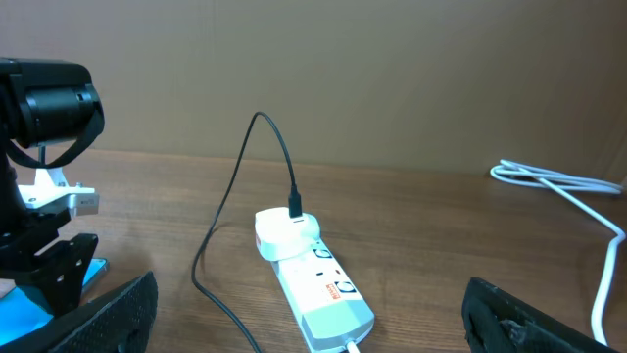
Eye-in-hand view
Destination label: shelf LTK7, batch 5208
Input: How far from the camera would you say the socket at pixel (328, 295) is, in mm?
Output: 302 mm
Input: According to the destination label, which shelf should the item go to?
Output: LTK7
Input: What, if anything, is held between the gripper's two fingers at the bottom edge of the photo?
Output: nothing
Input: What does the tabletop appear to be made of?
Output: wood
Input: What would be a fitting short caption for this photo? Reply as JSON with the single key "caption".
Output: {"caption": "A power strip with a charger and black cable on a brown table"}
